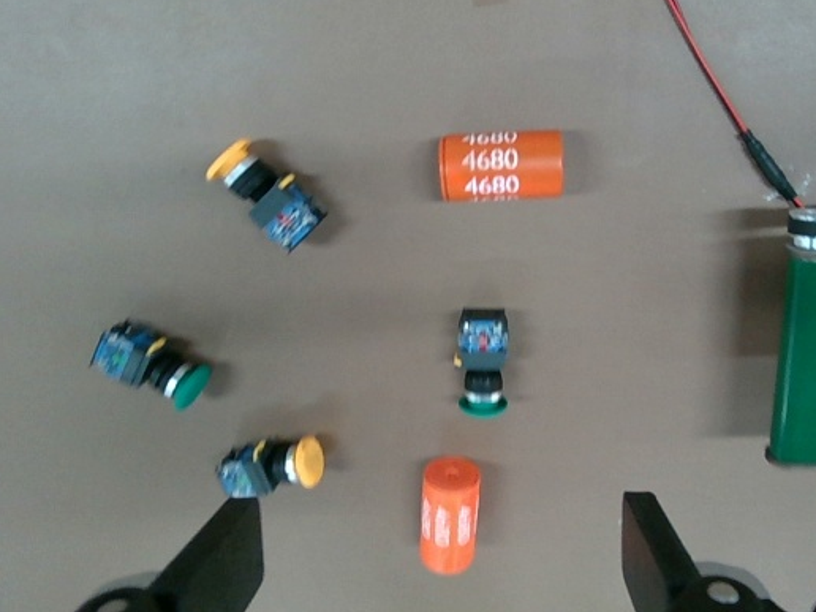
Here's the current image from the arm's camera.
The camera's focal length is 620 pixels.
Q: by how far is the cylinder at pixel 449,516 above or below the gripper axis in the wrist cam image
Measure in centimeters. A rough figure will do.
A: Move 15 centimeters down.
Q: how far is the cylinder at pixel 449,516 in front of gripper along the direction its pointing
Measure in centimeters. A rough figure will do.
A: About 30 centimeters along the axis.
